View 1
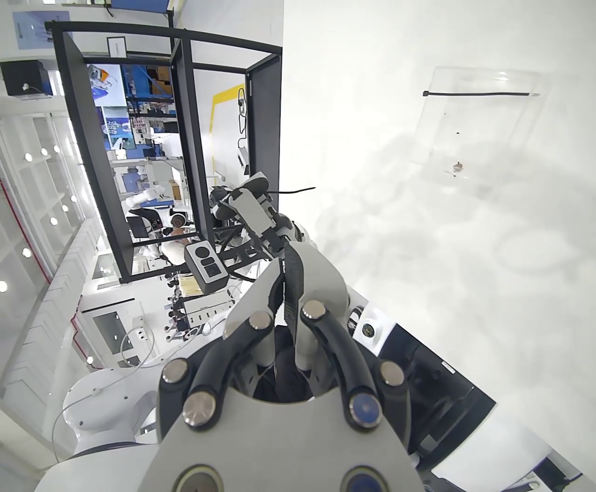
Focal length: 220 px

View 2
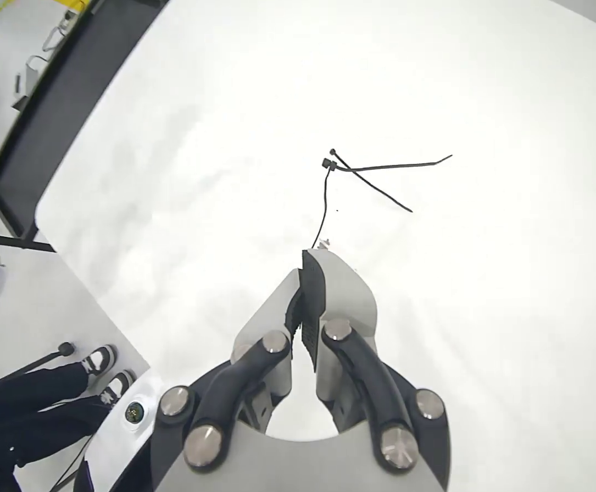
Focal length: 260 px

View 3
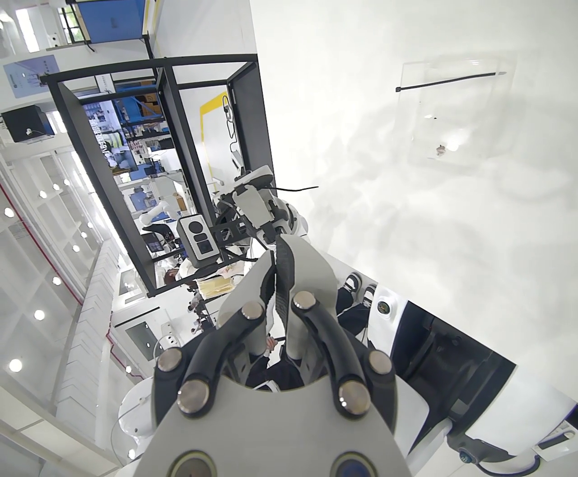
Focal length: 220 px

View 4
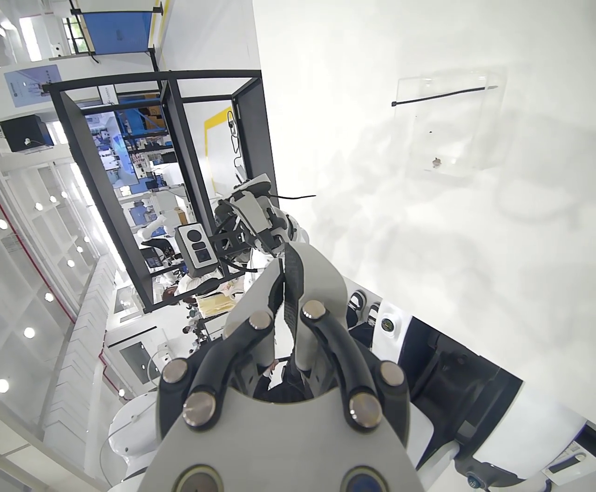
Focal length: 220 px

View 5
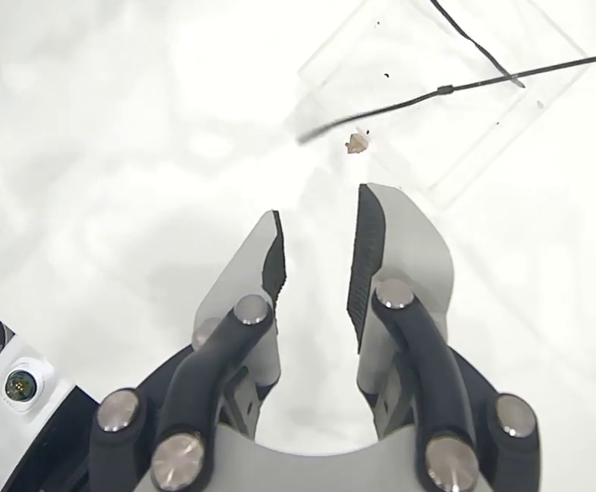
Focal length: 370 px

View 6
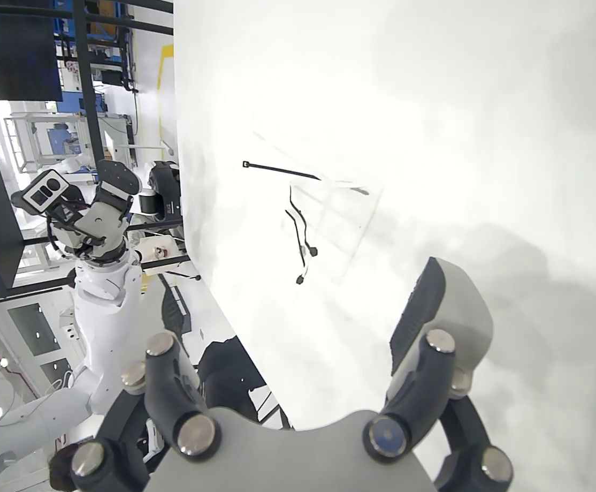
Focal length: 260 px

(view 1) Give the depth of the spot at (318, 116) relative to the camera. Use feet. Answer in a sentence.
The depth is 1.4 ft.
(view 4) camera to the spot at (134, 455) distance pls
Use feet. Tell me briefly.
About 1.2 ft.
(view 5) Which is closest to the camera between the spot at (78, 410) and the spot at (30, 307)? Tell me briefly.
Closer: the spot at (30, 307)
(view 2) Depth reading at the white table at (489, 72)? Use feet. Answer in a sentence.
It's about 0.8 ft away.
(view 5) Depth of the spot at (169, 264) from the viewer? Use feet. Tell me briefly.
Close to 0.8 ft.
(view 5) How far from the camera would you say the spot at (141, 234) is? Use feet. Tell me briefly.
Close to 0.8 ft.
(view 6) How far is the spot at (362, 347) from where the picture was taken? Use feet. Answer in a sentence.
The depth is 0.6 ft.
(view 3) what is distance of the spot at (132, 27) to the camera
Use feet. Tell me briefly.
Roughly 9.2 ft.
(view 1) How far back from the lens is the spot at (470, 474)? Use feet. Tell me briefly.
1.8 ft or so.
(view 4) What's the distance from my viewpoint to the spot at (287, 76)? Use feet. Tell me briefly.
Approximately 1.4 ft.
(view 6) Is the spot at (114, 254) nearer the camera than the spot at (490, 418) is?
no
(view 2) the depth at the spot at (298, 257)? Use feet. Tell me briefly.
About 0.9 ft.
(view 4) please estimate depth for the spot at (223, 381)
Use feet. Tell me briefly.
Roughly 0.2 ft from the viewpoint.
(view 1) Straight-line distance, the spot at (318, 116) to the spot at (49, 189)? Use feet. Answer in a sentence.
It's about 19.2 ft.
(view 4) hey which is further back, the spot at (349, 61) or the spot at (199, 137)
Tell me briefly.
the spot at (199, 137)
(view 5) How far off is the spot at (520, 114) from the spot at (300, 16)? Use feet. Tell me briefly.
Roughly 0.4 ft in a straight line.
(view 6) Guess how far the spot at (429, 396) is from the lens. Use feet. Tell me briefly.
0.2 ft or so.
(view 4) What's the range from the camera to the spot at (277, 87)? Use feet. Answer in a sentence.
The spot at (277, 87) sits about 1.5 ft away.
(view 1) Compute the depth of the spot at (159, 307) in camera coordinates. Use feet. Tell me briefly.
Around 14.2 ft.
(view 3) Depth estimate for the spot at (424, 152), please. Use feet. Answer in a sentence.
Its depth is about 0.9 ft.
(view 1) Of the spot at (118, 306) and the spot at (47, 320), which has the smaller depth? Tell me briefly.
The spot at (47, 320), I think.
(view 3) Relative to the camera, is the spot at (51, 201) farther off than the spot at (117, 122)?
yes
